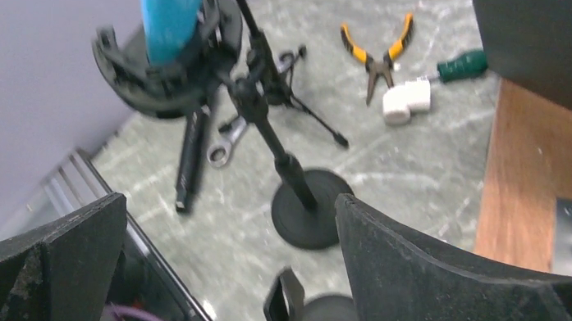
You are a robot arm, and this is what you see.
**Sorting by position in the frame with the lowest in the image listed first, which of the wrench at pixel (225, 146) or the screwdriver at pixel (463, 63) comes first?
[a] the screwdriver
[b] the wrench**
b

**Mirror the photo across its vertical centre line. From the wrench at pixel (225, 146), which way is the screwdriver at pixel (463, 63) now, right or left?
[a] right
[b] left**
b

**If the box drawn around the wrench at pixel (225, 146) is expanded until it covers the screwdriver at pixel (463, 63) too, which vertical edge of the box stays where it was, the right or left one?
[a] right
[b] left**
b

